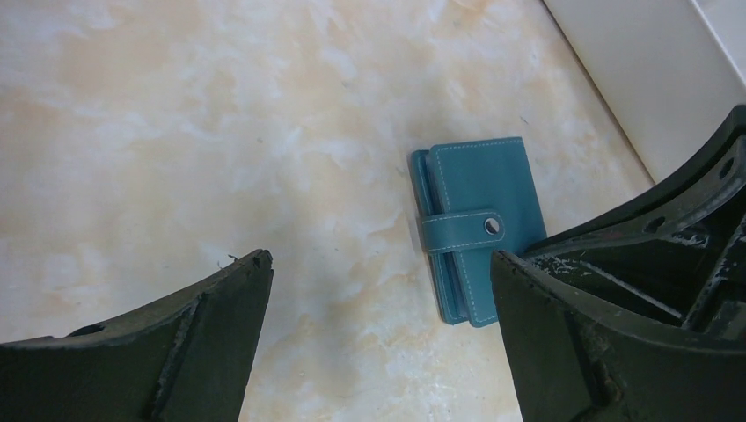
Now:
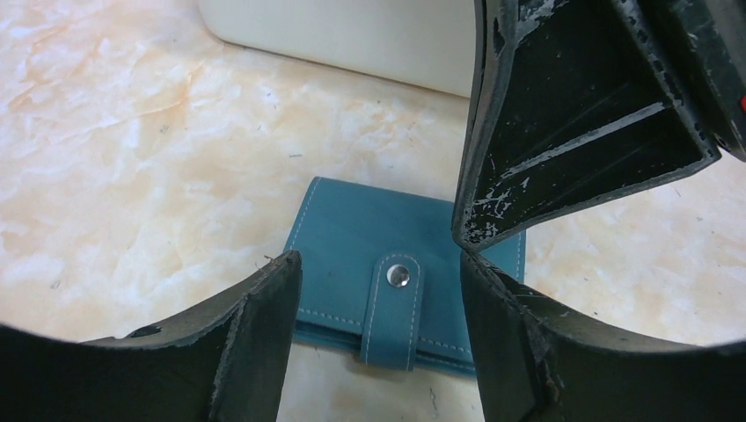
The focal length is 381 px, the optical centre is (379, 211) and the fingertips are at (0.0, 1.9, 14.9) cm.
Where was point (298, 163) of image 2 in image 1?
[523, 127]
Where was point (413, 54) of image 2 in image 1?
[652, 119]
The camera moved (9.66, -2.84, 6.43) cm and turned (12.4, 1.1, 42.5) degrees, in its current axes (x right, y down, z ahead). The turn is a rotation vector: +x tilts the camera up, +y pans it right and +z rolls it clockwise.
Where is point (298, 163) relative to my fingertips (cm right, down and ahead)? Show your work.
Same point in image 1: (523, 127)
Lens distortion: small
With the camera's turn undone = (523, 127) rotated by (-12.4, -1.1, -42.5) degrees = (448, 136)
Disparity in x = 448 − 298 = 150 px
Pixels from centre = 448 − 379 = 69 px
Depth = (focal length × move right − pixels from centre × move ahead) / disparity = (381 × 9.66 − 69 × 6.43) / 150 = (3680.46 − 443.67) / 150 = 3236.79 / 150 = 21.6 cm
Right of the camera = (x − centre x) × depth / focal length = (298 − 379) × 21.6 / 381 = -4.6 cm
Down from the camera = (y − centre y) × depth / focal length = (163 − 211) × 21.6 / 381 = -2.7 cm
From the fingertips = (right, down, depth) − fingertips = (-4.6, -2.7, 21.6) − (0.0, 1.9, 14.9) = (-4.6, -4.6, 6.7) cm
Between the fingers? no
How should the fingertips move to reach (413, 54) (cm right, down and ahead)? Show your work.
Same point in image 1: (652, 119)
Lens distortion: small
With the camera's turn undone = (652, 119) rotated by (-12.4, -1.1, -42.5) degrees = (528, 54)
Disparity in x = 528 − 413 = 115 px
Pixels from centre = 528 − 379 = 149 px
Depth = (focal length × move right − pixels from centre × move ahead) / disparity = (381 × 9.66 − 149 × 6.43) / 115 = (3680.46 − 958.07) / 115 = 2722.39 / 115 = 23.7 cm
Right of the camera = (x − centre x) × depth / focal length = (413 − 379) × 23.7 / 381 = 2.1 cm
Down from the camera = (y − centre y) × depth / focal length = (54 − 211) × 23.7 / 381 = -9.8 cm
From the fingertips = (right, down, depth) − fingertips = (2.1, -9.8, 23.7) − (0.0, 1.9, 14.9) = (2.1, -11.7, 8.8) cm
Between the fingers? no
